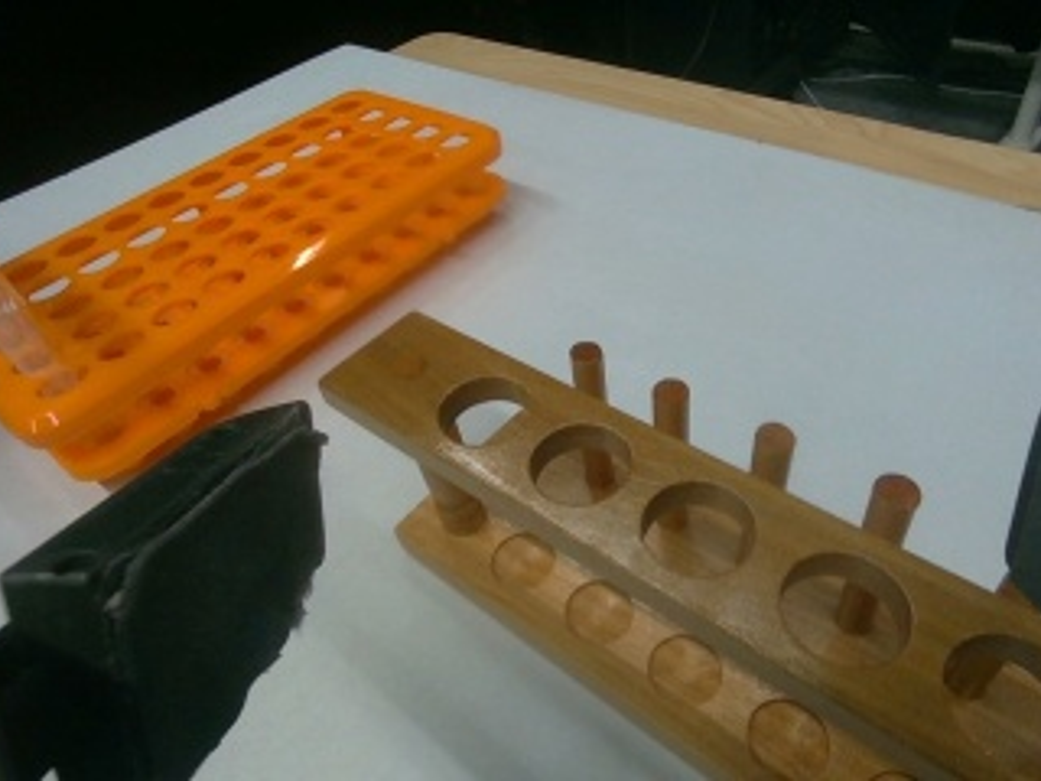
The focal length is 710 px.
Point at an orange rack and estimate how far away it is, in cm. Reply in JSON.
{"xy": [203, 281], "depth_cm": 29.1}
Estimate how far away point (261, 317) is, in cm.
30.8
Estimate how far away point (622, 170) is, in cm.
41.3
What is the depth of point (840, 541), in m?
0.136
